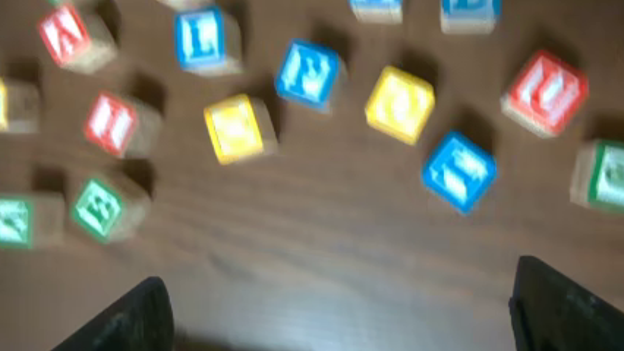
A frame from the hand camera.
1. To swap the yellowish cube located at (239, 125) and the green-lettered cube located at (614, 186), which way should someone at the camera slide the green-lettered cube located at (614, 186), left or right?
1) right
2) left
2
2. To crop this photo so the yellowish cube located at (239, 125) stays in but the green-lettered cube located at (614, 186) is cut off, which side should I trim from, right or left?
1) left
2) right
2
